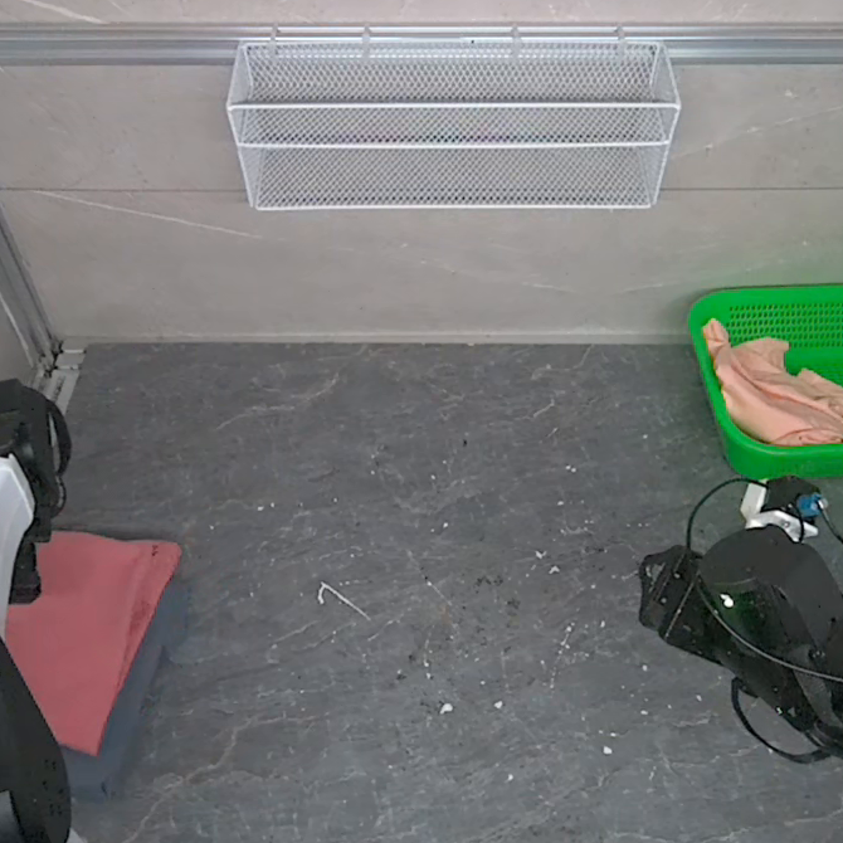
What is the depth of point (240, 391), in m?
1.18
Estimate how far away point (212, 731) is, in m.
0.90
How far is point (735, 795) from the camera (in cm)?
85.9
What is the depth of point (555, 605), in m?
0.98
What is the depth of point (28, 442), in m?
0.64
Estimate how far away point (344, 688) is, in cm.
92.3
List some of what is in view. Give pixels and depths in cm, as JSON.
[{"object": "green plastic laundry basket", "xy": [812, 381], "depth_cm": 115.4}]
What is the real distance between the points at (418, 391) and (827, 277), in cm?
55.0
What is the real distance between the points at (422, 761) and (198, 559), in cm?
33.7
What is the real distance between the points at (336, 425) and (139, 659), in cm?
37.6
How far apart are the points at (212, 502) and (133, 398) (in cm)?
20.3
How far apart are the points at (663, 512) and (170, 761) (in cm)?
59.0
